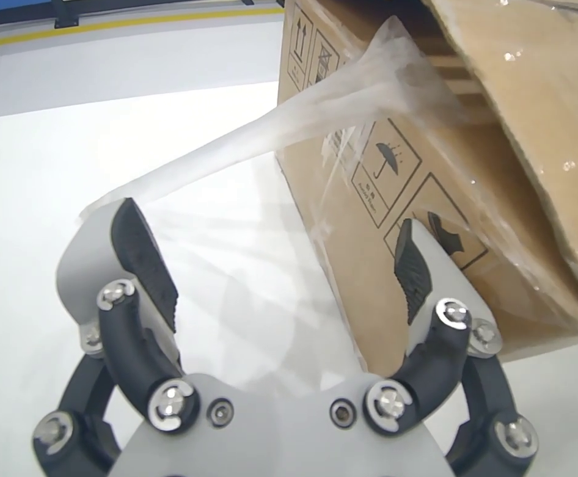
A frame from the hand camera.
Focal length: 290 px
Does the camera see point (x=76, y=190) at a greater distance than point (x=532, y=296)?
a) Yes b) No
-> a) Yes
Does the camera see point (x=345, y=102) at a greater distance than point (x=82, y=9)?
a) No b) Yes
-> a) No
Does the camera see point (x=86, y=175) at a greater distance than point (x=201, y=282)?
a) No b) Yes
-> b) Yes
